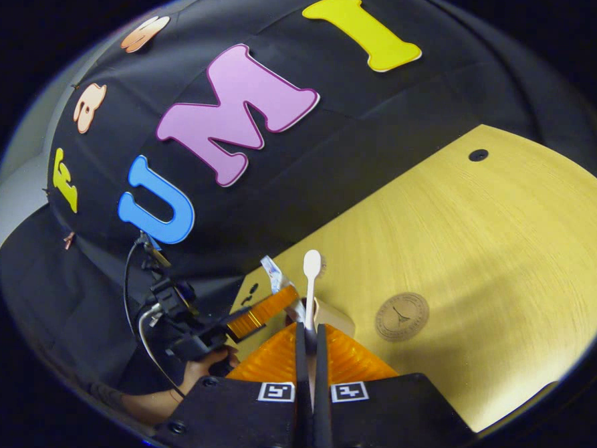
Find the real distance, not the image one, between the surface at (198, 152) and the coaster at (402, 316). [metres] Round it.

roughly 0.62 m

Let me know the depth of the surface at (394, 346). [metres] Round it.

The depth is 0.23 m.

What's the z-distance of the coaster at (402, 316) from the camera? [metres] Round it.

The coaster at (402, 316) sits about 0.26 m away.

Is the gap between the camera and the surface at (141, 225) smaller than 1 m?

Yes

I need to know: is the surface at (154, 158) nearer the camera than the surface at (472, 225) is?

No

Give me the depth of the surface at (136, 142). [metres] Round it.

0.47 m or so.

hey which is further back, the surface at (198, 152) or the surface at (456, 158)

I think the surface at (198, 152).

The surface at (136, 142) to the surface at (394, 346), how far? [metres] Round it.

Estimated: 0.82 m.

